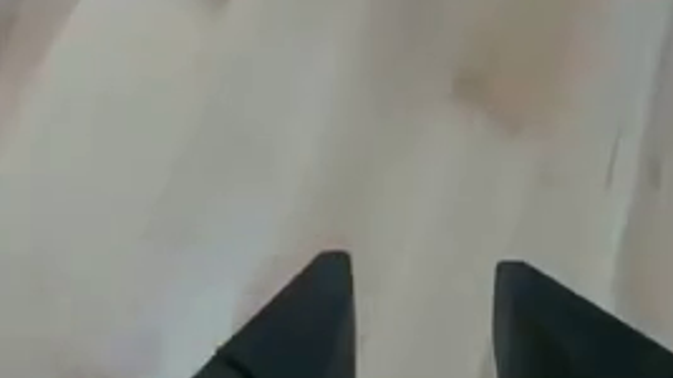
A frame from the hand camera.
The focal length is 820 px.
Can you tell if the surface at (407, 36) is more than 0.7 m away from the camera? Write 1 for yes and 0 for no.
0
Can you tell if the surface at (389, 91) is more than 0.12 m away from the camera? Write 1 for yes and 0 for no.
1
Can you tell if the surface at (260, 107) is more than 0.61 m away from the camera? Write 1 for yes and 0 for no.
0
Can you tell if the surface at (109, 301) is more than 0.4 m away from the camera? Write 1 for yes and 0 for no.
0
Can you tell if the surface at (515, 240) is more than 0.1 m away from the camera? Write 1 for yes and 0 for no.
1
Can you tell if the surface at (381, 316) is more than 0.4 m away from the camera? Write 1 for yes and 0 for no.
0
